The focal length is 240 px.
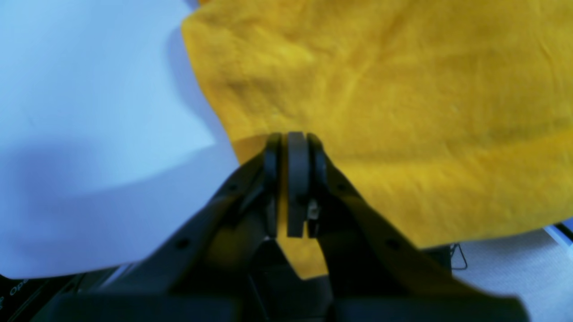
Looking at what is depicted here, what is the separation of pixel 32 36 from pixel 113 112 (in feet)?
0.18

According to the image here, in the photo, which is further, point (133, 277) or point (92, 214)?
point (92, 214)

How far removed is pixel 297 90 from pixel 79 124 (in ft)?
0.42

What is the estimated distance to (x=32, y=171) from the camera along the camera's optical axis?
15.9 centimetres

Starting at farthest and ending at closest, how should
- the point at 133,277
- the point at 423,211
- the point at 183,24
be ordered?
the point at 423,211, the point at 183,24, the point at 133,277

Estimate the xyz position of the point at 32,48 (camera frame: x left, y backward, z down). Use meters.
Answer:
(0.138, -0.126, -0.061)

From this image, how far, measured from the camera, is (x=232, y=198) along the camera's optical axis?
0.08 metres

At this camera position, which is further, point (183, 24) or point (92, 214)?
point (92, 214)

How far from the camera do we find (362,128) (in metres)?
0.14

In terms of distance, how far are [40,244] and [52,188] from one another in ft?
0.18

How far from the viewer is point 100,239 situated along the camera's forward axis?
0.557 feet

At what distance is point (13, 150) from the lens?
0.16 meters

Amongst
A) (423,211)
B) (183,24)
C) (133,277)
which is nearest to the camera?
(133,277)

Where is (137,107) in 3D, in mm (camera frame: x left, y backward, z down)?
(82, -129, -30)

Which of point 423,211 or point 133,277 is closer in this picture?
point 133,277

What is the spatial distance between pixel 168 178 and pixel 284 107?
0.263 feet

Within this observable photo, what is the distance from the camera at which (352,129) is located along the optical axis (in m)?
0.14

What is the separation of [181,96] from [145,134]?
3.4 centimetres

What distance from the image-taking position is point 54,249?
0.589 ft

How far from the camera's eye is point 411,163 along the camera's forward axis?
0.15 m

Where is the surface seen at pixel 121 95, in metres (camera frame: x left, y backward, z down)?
(0.090, -0.127, -0.036)

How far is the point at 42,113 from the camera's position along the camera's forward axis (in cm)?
14.0

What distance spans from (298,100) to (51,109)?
0.468 ft
